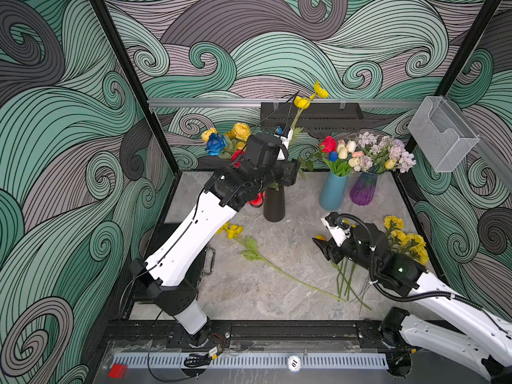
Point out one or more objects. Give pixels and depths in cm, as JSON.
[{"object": "black vase", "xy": [274, 207], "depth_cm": 101.2}, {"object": "teal ceramic vase", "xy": [333, 188], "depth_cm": 96.6}, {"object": "black left corner post", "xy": [160, 137], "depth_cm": 108.7}, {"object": "pink lilac flower bunch", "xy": [381, 152], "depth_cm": 90.6}, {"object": "black base rail", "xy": [374, 332], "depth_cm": 75.0}, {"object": "black corner frame post", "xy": [406, 153], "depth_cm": 88.0}]
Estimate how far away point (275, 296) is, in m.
0.830
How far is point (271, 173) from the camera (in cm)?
52.2
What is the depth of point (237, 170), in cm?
47.6
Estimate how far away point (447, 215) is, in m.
0.926
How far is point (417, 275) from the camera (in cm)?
50.6
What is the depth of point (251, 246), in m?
0.936
